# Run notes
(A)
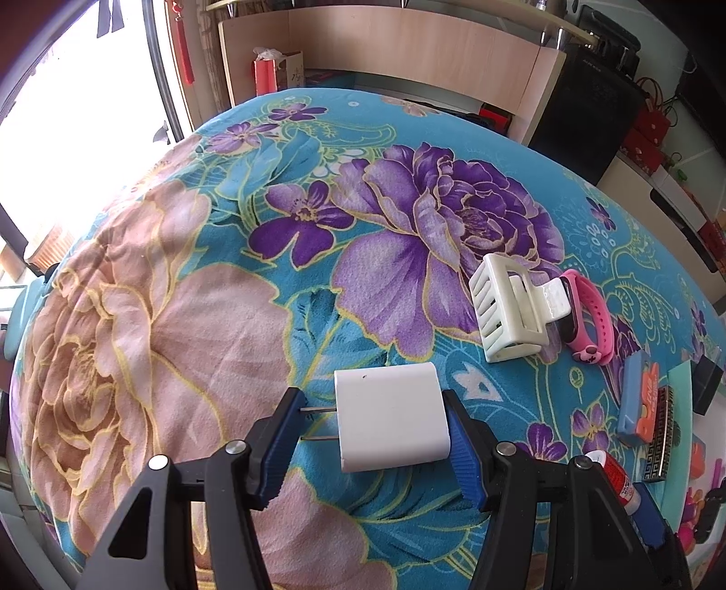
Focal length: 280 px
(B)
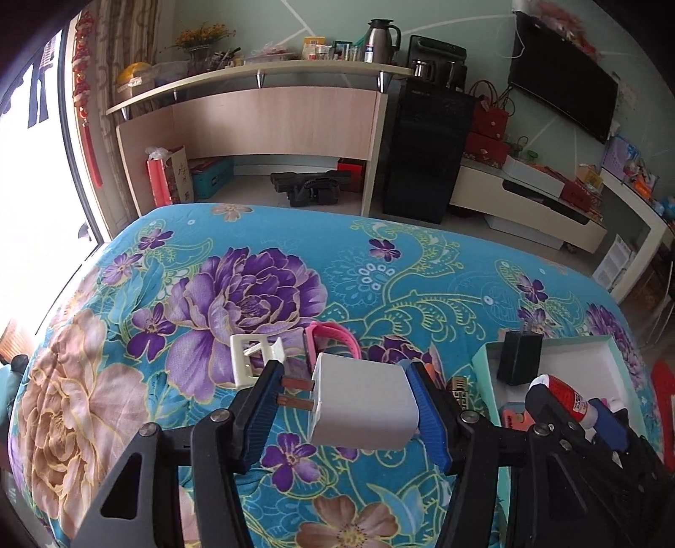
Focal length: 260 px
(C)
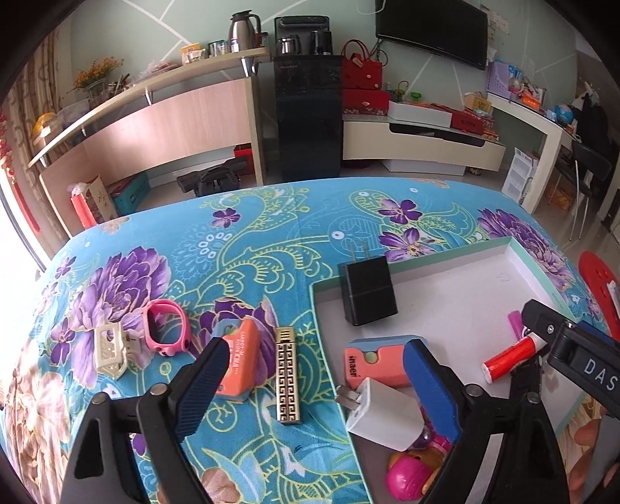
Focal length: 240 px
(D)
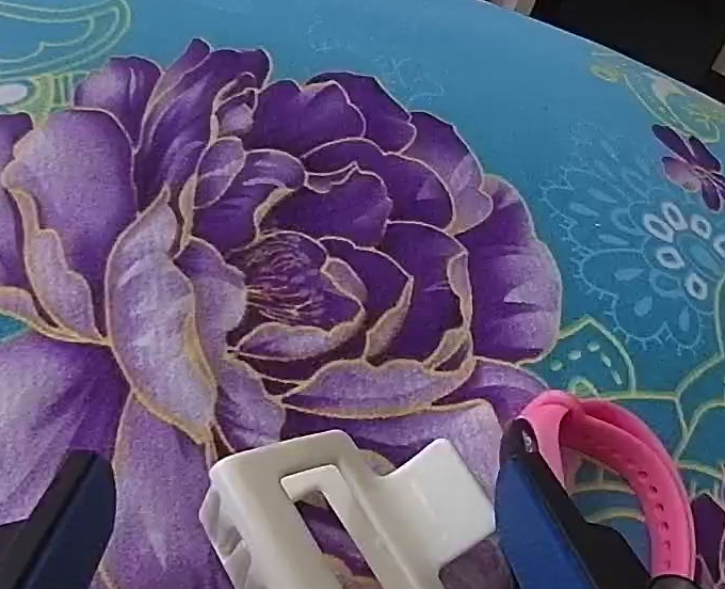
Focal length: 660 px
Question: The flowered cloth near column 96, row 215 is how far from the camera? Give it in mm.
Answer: 174 millimetres

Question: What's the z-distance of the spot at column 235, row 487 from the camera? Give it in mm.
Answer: 114 millimetres

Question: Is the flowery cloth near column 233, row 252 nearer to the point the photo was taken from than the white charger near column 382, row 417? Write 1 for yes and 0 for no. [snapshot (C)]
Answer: 0

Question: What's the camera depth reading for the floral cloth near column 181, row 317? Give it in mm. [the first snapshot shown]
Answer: 131 millimetres

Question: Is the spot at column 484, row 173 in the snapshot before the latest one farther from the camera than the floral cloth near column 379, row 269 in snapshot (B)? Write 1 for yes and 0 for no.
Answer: 1

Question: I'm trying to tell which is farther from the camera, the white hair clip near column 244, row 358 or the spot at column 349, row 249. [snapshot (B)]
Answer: The spot at column 349, row 249

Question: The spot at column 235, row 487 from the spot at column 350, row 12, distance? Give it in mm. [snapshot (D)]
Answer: 222 millimetres

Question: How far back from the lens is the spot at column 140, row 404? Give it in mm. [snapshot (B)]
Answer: 175 millimetres

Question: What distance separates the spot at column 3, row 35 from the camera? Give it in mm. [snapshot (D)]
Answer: 212 millimetres

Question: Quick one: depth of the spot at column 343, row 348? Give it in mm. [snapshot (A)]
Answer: 134 millimetres

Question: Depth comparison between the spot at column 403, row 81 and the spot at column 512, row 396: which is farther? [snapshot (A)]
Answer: The spot at column 403, row 81

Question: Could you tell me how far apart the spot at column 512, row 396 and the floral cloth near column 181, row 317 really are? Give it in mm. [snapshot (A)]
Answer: 185 millimetres

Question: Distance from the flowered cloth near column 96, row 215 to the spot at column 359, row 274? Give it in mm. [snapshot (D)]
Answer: 77 millimetres

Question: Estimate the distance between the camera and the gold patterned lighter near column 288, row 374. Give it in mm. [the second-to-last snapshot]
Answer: 164 millimetres

